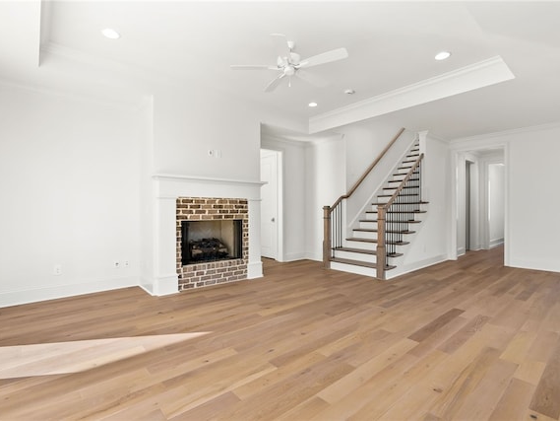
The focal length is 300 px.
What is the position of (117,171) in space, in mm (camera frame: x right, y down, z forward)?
(-2275, -551, 4200)

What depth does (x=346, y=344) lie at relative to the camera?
2460 mm

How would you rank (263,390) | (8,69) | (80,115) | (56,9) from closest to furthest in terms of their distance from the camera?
(263,390) → (56,9) → (8,69) → (80,115)

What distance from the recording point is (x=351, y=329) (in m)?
2.76

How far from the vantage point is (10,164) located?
347cm

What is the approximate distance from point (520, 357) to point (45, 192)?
16.6 feet

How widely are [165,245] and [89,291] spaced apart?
1.18 meters

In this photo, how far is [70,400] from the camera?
1759 mm

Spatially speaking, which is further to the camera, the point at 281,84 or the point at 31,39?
the point at 281,84

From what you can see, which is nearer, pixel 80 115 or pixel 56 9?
pixel 56 9

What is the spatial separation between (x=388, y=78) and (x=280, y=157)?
2.76 meters

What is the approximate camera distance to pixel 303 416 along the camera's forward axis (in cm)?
161

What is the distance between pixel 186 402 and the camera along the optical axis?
68.3 inches

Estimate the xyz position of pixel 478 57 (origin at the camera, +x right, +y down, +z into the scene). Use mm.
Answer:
(2197, -1686, 3349)

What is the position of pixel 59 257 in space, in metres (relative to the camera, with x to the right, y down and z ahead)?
(-2.76, 0.59, 3.75)

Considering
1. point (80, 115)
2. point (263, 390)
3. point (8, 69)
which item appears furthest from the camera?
point (80, 115)

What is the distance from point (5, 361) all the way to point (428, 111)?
5.55 m

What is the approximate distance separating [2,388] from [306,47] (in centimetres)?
366

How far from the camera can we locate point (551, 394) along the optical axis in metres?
1.82

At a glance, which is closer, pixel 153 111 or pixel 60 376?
pixel 60 376

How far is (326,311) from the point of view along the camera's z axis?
10.7ft

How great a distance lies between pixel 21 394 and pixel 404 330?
285 centimetres

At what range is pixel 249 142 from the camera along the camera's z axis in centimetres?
478
